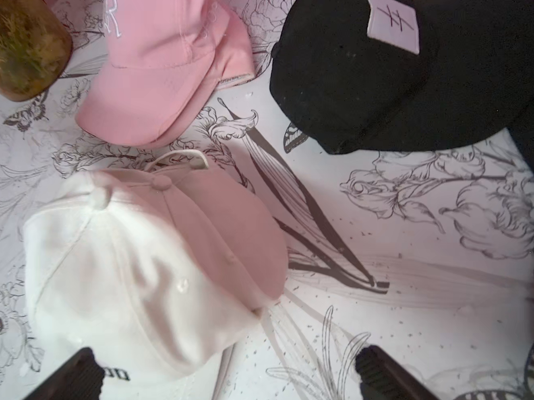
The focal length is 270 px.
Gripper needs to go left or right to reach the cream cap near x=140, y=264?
left
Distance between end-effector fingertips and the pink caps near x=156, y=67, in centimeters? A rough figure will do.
28
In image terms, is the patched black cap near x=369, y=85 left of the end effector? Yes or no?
No.
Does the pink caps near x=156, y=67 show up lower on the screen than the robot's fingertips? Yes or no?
No.
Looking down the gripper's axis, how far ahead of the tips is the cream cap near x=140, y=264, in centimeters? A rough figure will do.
6
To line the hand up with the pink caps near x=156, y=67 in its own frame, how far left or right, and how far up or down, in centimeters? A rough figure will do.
left by 8, then up by 8
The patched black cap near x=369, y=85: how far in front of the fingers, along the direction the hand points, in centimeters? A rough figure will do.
17
